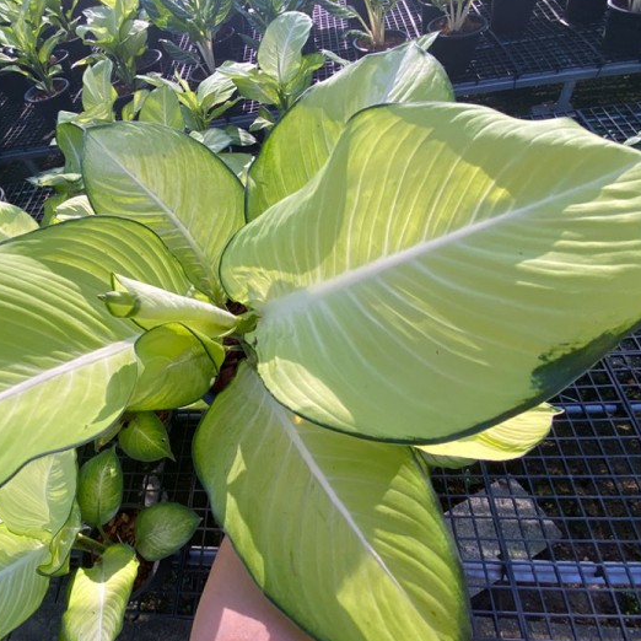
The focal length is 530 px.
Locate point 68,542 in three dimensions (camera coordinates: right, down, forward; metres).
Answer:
(-0.39, 0.34, 0.84)

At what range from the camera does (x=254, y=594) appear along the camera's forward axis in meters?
0.73

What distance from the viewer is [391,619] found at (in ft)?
1.69

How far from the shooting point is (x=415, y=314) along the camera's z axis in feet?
1.45

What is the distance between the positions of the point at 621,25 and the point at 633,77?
47 cm

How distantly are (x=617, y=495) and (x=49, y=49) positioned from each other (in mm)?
2551

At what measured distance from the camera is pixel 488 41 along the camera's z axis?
91.1 inches

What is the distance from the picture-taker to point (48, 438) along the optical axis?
0.50 metres

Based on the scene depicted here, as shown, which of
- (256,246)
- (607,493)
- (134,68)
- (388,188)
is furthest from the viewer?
(134,68)

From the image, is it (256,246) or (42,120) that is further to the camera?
(42,120)

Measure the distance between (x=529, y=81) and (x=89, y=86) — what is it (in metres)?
1.59

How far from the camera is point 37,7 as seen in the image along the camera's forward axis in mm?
2303

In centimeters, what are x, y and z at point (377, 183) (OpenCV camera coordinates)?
(5, -12, 46)

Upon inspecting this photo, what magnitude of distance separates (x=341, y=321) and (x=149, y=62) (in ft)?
8.27

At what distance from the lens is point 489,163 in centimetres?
41

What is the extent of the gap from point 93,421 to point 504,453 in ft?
1.60

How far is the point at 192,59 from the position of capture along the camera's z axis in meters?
2.09

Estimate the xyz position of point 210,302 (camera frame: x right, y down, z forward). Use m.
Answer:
(-0.16, -0.03, 0.76)

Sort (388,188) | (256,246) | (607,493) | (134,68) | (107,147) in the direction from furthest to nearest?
(134,68) > (607,493) > (107,147) > (256,246) > (388,188)

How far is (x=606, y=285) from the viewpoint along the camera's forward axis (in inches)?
14.1

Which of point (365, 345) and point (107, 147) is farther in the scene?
point (107, 147)

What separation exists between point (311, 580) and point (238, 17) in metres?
2.92

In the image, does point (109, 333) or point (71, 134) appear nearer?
point (109, 333)
